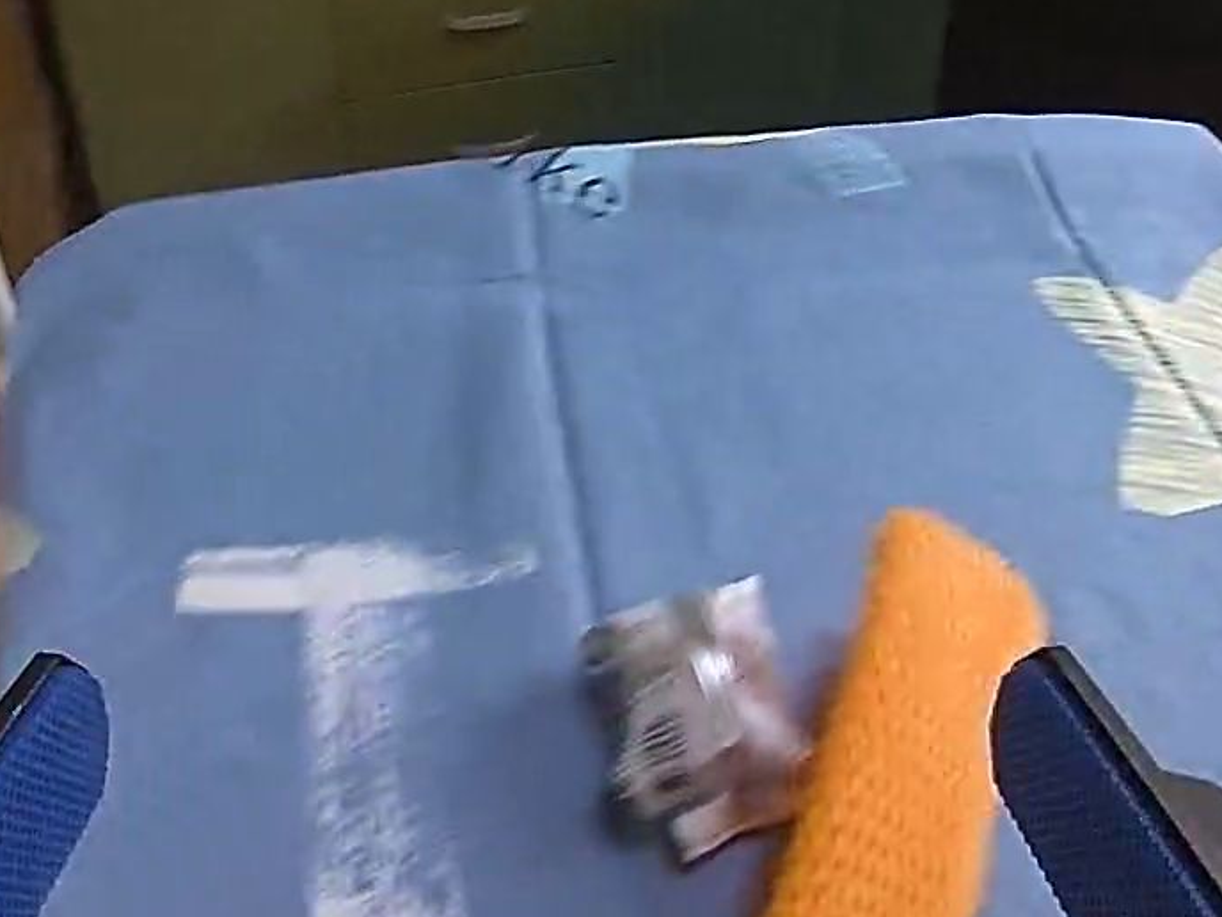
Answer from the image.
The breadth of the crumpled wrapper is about 4.8 centimetres.
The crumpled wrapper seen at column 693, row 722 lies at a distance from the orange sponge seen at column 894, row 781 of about 5.4 centimetres.
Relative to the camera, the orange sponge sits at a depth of 23.5 centimetres.
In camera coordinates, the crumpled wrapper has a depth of 26.4 centimetres.
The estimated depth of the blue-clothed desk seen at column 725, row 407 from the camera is 40.9 centimetres.
